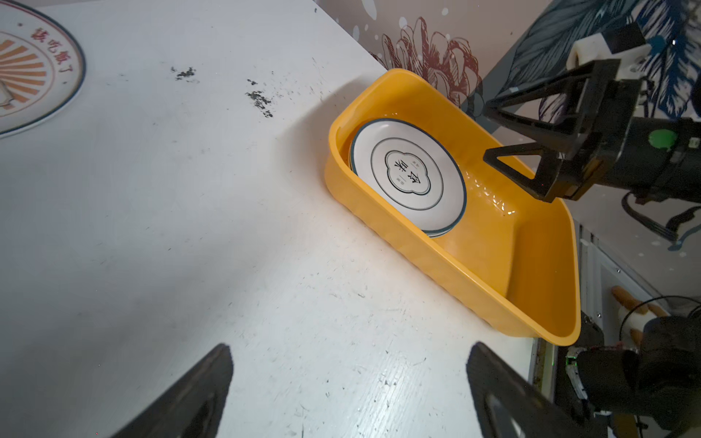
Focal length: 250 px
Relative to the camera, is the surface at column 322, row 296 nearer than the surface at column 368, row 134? Yes
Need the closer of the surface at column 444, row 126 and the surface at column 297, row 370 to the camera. The surface at column 297, row 370
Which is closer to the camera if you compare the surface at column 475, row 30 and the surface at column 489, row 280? The surface at column 489, row 280
